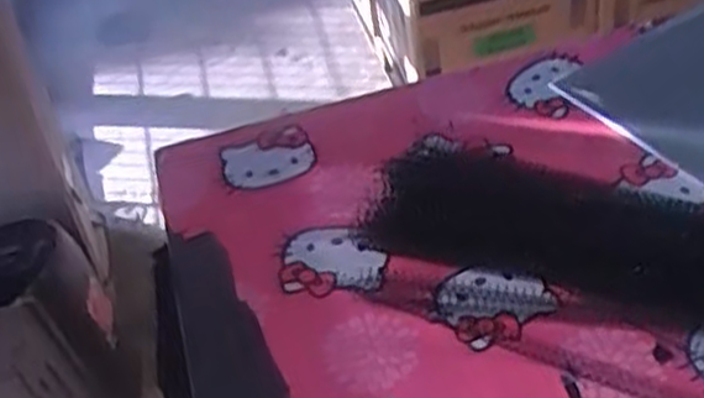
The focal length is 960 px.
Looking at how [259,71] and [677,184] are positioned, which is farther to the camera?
[259,71]

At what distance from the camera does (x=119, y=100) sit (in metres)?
2.732

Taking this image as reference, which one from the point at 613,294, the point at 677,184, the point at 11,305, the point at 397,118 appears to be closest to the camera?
the point at 613,294

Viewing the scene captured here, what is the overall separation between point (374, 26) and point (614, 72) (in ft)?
6.685

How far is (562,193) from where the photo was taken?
2.348 ft

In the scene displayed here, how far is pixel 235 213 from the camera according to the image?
782 millimetres

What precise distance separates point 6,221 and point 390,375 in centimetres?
122.1

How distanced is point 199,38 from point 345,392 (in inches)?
90.18

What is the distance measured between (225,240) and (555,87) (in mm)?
324

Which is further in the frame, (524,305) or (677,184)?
(677,184)

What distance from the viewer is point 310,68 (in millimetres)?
2855

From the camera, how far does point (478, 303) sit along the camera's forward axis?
673 millimetres

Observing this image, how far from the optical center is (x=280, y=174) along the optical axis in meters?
0.823

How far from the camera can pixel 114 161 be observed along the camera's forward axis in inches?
98.30

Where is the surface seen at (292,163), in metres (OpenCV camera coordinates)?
(-0.052, -0.030, 0.833)

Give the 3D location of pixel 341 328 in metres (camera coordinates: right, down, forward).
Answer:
(-0.007, 0.090, 0.670)

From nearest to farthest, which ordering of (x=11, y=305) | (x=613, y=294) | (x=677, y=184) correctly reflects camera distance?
(x=613, y=294) < (x=677, y=184) < (x=11, y=305)

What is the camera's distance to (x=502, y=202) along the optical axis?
0.718 meters

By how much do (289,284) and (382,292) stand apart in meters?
0.073

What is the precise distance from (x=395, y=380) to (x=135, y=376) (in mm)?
1155

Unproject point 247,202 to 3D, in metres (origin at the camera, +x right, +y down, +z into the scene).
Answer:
(-0.087, 0.003, 0.800)

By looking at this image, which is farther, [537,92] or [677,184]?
[537,92]

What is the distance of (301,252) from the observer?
28.96 inches
